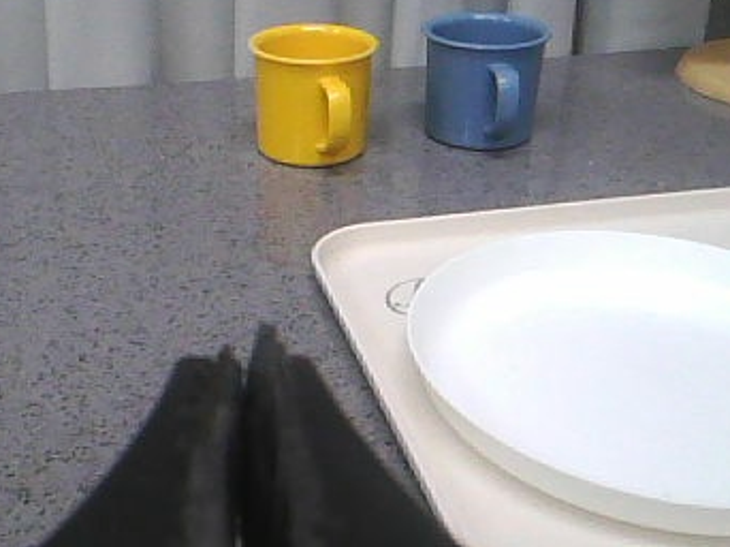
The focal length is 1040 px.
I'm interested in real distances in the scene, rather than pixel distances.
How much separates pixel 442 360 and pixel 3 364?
182mm

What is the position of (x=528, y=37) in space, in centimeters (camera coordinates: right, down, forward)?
(10.2, -14.8, 66.4)

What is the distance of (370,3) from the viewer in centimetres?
79.9

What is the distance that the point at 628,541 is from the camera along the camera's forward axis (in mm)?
357

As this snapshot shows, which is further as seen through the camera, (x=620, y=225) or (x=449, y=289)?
(x=620, y=225)

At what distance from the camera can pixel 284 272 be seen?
1.672 feet

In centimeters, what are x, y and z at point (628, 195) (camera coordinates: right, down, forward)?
(14.6, -4.4, 60.6)

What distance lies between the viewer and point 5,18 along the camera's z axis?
2.390 feet

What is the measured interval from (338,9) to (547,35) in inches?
7.89

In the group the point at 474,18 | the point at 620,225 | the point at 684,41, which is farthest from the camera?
the point at 684,41

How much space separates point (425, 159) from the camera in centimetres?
64.5

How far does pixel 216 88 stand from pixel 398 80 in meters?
0.14

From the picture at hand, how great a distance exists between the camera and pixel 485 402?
420mm

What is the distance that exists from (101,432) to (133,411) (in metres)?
0.02

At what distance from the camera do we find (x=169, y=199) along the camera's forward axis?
0.58m

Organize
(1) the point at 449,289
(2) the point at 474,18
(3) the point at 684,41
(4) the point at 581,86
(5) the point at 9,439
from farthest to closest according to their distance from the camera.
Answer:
(3) the point at 684,41 > (4) the point at 581,86 > (2) the point at 474,18 > (1) the point at 449,289 > (5) the point at 9,439

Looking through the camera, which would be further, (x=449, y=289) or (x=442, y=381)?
(x=449, y=289)

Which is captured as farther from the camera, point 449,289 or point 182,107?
point 182,107

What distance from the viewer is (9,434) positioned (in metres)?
0.39

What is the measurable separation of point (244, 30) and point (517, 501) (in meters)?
0.49

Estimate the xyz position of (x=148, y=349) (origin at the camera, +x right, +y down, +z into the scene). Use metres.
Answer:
(-0.092, 0.033, 0.443)

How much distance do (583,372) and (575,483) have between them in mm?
91

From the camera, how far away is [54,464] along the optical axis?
0.37m
